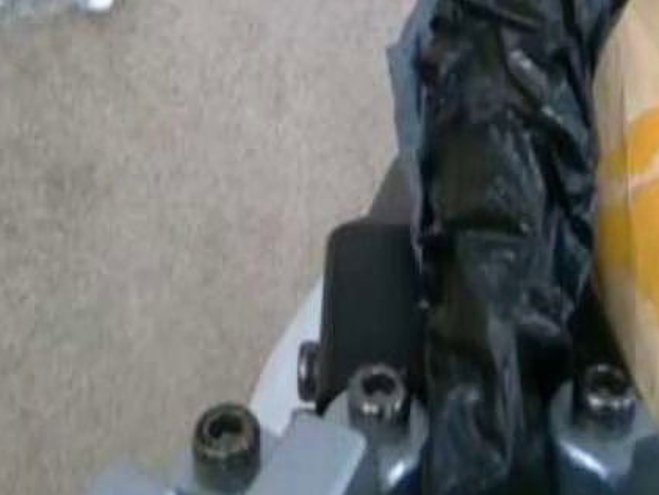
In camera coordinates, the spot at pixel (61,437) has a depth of 46.6 centimeters.
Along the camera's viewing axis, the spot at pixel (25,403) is 46.5 centimeters out.
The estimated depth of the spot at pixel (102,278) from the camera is 51.1 centimeters.
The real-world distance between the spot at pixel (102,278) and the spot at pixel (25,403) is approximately 7.8 centimeters.
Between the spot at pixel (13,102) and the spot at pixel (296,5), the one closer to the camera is the spot at pixel (13,102).
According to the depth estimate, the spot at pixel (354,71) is 66.9 centimeters from the camera.
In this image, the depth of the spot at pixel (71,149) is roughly 53.1 centimeters.
